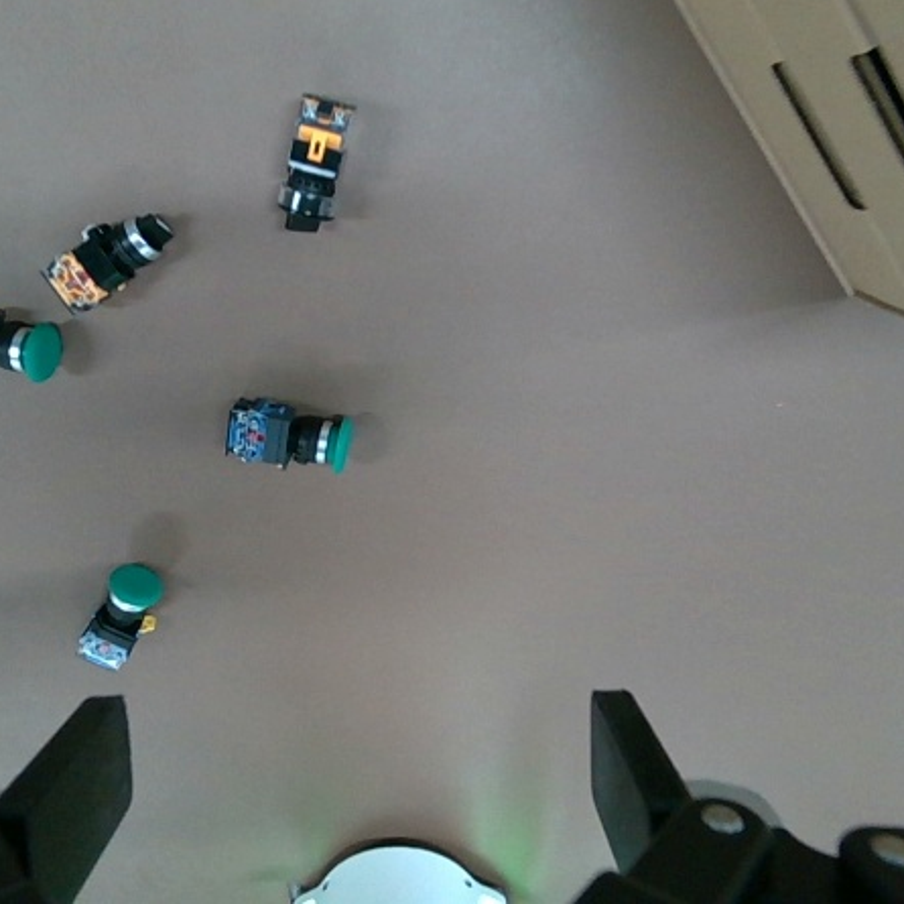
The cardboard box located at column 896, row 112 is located twelve inches from the end effector's fingertips.
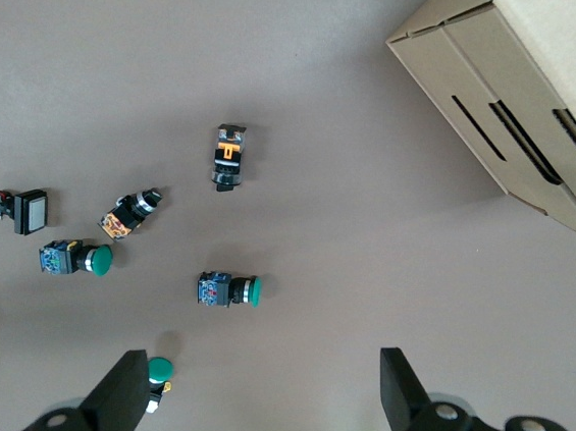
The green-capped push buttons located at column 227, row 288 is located fourteen inches from the end effector's fingertips.
